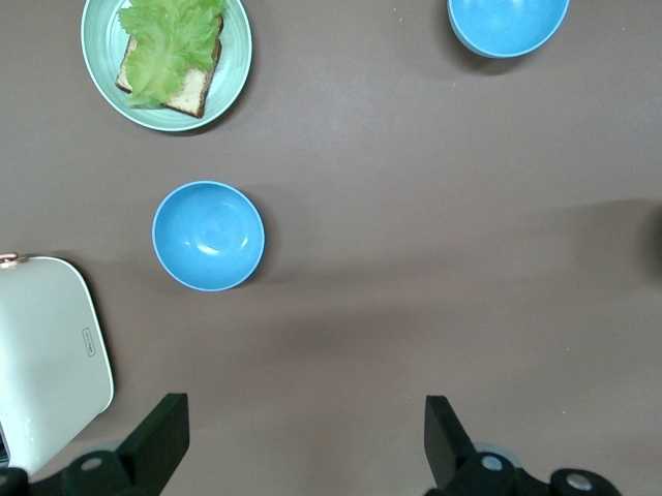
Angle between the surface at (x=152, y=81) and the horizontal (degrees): 17
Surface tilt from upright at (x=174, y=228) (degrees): 43
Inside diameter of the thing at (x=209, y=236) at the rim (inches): 4.9
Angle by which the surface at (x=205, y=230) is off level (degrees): 12
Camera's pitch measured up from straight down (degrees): 10
